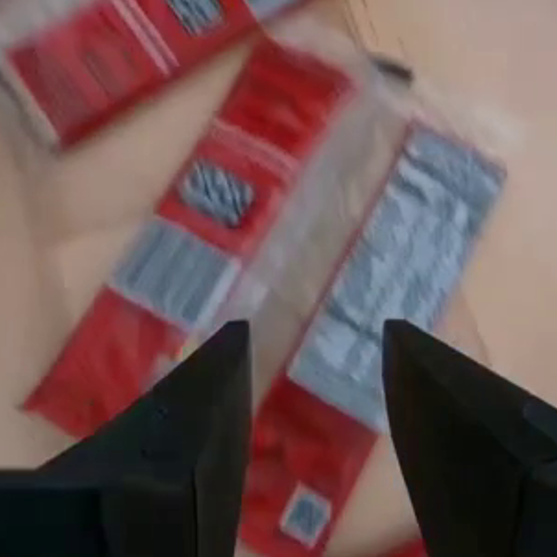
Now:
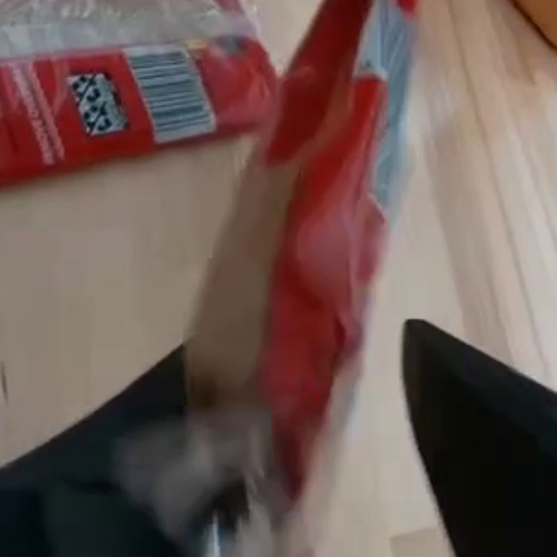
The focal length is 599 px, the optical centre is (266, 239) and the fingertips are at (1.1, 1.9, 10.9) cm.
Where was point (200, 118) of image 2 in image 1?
out of view
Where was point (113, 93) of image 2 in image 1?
out of view
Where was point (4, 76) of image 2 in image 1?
[107, 8]
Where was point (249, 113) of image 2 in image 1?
out of view
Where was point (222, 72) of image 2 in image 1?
out of view
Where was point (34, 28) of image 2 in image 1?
out of view
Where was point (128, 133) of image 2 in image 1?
[228, 21]
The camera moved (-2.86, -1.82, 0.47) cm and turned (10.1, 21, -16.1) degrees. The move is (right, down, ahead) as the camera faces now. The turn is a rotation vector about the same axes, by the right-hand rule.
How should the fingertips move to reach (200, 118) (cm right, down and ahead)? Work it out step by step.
In image 1: out of view, so can't triangulate
Depth ≈ 23.7 cm
Right of the camera = (x − centre x) × depth / focal length = (200 − 266) × 23.7 / 599 = -2.6 cm
Down from the camera = (y − centre y) × depth / focal length = (118 − 239) × 23.7 / 599 = -4.8 cm
Offset = (right, down, depth) − fingertips = (-2.6, -4.8, 23.7) − (1.1, 1.9, 10.9) = (-3.7, -6.7, 12.8) cm
Between the fingers? no
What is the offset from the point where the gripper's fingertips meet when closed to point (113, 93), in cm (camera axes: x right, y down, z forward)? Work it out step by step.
In image 1: out of view, so can't triangulate
Depth ≈ 21.9 cm
Right of the camera = (x − centre x) × depth / focal length = (113 − 266) × 21.9 / 599 = -5.6 cm
Down from the camera = (y − centre y) × depth / focal length = (93 − 239) × 21.9 / 599 = -5.3 cm
Offset = (right, down, depth) − fingertips = (-5.6, -5.3, 21.9) − (1.1, 1.9, 10.9) = (-6.7, -7.2, 11.0) cm
Between the fingers? no
